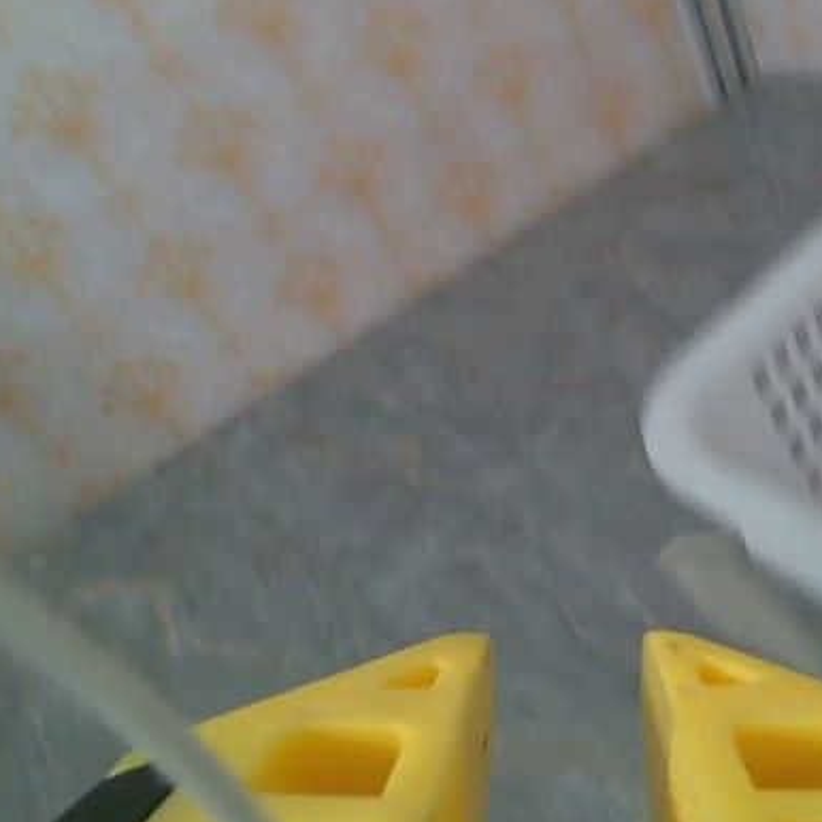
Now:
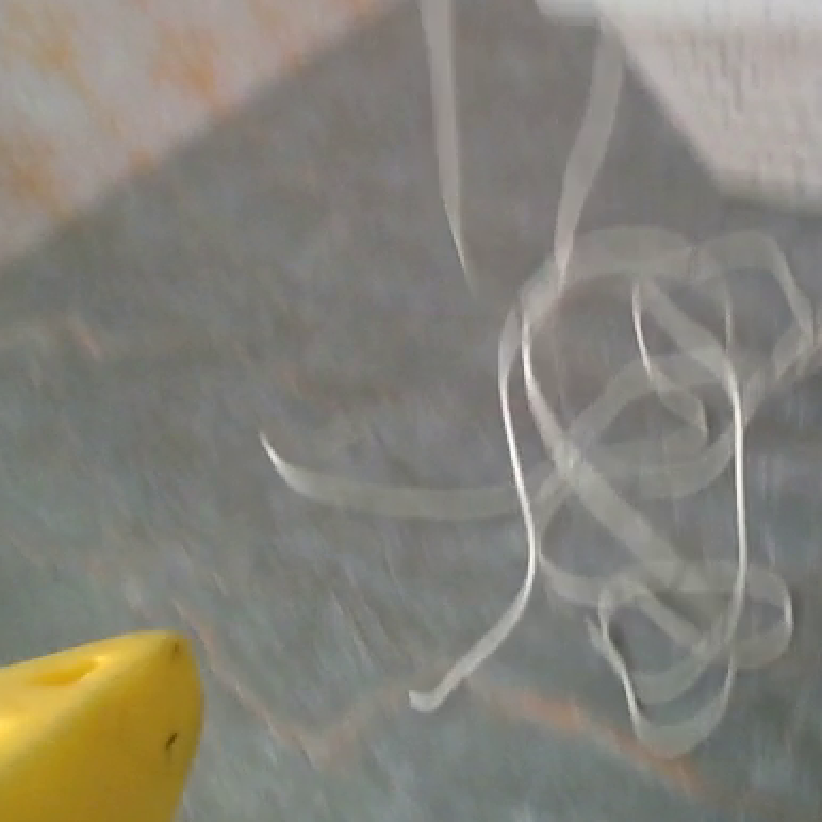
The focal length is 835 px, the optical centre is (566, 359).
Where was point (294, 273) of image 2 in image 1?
[379, 595]
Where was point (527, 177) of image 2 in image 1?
[635, 525]
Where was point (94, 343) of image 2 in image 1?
[175, 632]
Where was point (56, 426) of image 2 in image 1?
[119, 745]
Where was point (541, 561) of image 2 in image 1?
out of view
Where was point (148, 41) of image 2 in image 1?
[277, 268]
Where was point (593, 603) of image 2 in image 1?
out of view
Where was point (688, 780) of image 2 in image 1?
out of view
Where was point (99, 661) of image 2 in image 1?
on the gripper
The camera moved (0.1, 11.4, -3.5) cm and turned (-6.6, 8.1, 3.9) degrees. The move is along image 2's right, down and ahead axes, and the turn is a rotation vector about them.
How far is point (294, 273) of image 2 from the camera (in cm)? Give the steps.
Match in image 1: (379, 595)
Lens distortion: small
With the camera's turn undone = (379, 595) rotated by (6.6, -8.1, -3.9) degrees = (271, 518)
Parallax in y = 518 − 273 = 245 px
Pixels from centre = 518 − 359 = 159 px
Depth = (focal length × move down − pixels from centre × move ahead) ÷ parallax = (835 × 11.4 − 159 × (-3.5)) ÷ 245 = (9519 − (-556.5)) ÷ 245 = 10075.5 ÷ 245 = 41.1 cm
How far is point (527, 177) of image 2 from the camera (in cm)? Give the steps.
Match in image 1: (635, 525)
Lens distortion: small
With the camera's turn undone = (635, 525) rotated by (6.6, -8.1, -3.9) degrees = (524, 425)
Parallax in y = 425 − 177 = 248 px
Pixels from centre = 425 − 359 = 66 px
Depth = (focal length × move down − pixels from centre × move ahead) ÷ parallax = (835 × 11.4 − 66 × (-3.5)) ÷ 248 = (9519 − (-231)) ÷ 248 = 9750 ÷ 248 = 39.3 cm
